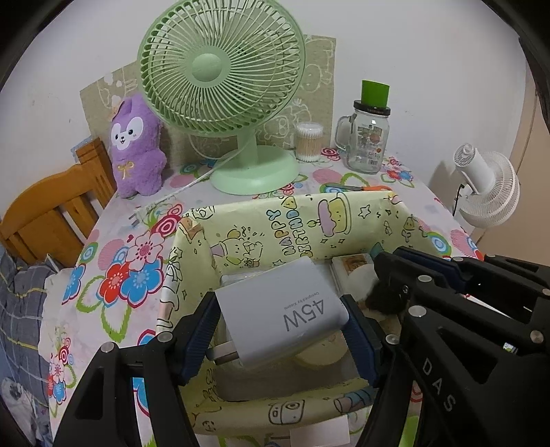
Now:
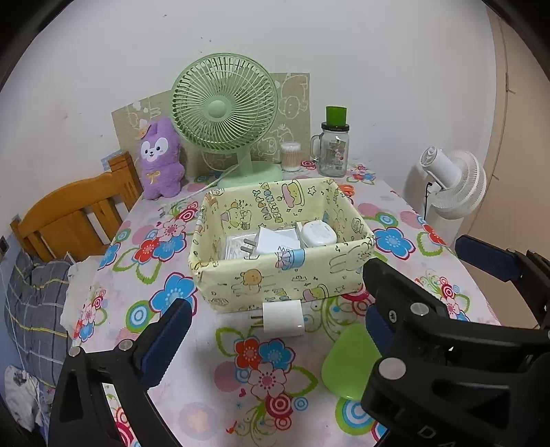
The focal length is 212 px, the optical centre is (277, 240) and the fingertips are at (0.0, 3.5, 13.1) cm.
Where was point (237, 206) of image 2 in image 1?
[238, 235]
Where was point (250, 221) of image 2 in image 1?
[260, 256]
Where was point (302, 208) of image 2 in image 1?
[345, 237]
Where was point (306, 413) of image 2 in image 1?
out of view
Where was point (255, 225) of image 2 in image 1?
[269, 262]
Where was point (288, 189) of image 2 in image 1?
[329, 210]
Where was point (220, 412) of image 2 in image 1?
out of view
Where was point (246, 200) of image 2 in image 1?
[254, 227]
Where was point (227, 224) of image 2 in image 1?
[222, 261]
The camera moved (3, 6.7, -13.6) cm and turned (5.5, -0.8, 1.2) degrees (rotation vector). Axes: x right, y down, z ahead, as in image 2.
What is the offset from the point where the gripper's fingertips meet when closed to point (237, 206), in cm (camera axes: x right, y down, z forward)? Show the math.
In image 1: (238, 235)
Lens distortion: small
Without the rotation = (238, 235) rotated by (-5.5, 0.8, -1.2) degrees = (241, 256)
Parallax in y = 256 − 206 = 50 px
Pixels from centre = 256 − 240 = 16 px
Depth = (focal length × move down − pixels from centre × move ahead) / parallax = (212 × 6.7 − 16 × (-13.6)) / 50 = (1420.4 − (-217.6)) / 50 = 1638 / 50 = 32.8 cm
Right of the camera ≈ -6.3 cm
Down from the camera ≈ -5.4 cm
Offset = (right, down, depth) − fingertips = (-6.3, -5.4, 32.8) − (0.0, 3.5, 13.1) = (-6.3, -8.9, 19.7) cm
Is that point where the fingertips would close? no
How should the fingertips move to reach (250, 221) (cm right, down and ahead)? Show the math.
In image 1: (260, 256)
Lens distortion: small
Without the rotation = (260, 256) rotated by (-5.5, 0.8, -1.2) degrees = (263, 277)
Parallax in y = 277 − 221 = 56 px
Pixels from centre = 277 − 240 = 37 px
Depth = (focal length × move down − pixels from centre × move ahead) / parallax = (212 × 6.7 − 37 × (-13.6)) / 56 = (1420.4 − (-503.2)) / 56 = 1923.6 / 56 = 34.4 cm
Right of the camera = (x − centre x) × depth / focal length = (250 − 277) × 34.4 / 212 = -4.4 cm
Down from the camera = (y − centre y) × depth / focal length = (221 − 240) × 34.4 / 212 = -3.1 cm
Offset = (right, down, depth) − fingertips = (-4.4, -3.1, 34.4) − (0.0, 3.5, 13.1) = (-4.4, -6.6, 21.3) cm
Is that point where the fingertips would close? no
